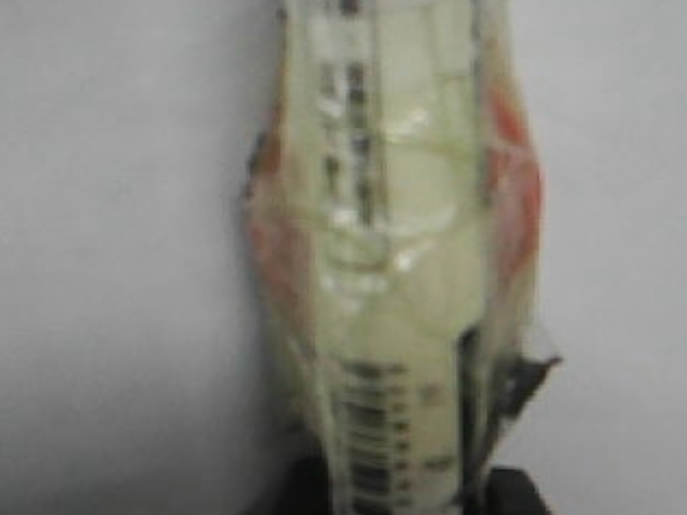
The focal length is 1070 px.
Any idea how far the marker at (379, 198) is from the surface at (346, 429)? 2.2 cm
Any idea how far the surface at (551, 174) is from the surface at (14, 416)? 6.2 cm
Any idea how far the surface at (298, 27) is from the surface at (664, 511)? 8.3 cm
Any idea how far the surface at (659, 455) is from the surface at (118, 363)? 6.6 cm
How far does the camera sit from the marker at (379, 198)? 8.5 cm
